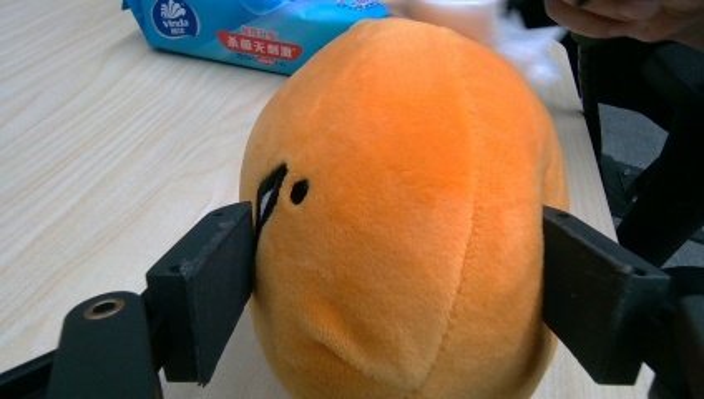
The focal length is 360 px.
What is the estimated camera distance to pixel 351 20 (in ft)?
0.789

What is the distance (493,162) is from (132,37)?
327 mm

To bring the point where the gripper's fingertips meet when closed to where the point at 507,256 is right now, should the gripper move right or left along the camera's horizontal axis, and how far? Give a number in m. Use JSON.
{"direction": "right", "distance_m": 0.019}

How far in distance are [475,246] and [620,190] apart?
57.88 inches

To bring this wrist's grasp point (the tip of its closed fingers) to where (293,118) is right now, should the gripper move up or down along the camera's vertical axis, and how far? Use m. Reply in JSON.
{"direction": "up", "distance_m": 0.026}

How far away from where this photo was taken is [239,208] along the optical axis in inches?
3.52

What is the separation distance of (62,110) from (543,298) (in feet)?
0.916

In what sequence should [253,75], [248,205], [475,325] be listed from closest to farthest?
[475,325], [248,205], [253,75]

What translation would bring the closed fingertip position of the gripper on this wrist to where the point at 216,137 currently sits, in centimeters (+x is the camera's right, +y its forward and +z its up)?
(-9.5, 11.2, 4.7)

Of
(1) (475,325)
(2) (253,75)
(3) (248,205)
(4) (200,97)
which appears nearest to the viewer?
(1) (475,325)

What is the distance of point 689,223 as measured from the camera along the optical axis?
0.372 metres

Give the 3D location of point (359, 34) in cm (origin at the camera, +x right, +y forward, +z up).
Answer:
(0.2, 8.8, 4.0)

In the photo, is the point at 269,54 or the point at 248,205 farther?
the point at 269,54

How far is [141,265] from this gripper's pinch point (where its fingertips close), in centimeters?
11.9

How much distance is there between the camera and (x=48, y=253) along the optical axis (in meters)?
0.163

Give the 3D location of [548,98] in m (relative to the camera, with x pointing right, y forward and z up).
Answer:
(0.169, 0.309, 0.087)

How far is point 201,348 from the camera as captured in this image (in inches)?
2.61

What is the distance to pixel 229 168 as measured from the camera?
21.0 centimetres

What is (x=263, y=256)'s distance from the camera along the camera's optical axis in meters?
0.084

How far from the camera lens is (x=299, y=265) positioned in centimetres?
7.4

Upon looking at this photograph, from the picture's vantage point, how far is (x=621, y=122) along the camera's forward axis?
1.517 m

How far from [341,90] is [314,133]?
1.1cm

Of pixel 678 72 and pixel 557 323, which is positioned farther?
pixel 678 72

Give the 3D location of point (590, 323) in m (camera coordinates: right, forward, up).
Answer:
(0.046, 0.070, -0.024)

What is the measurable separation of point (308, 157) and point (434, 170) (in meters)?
0.027

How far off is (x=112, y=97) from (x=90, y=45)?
0.074 m

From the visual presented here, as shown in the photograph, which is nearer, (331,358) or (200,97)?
(331,358)
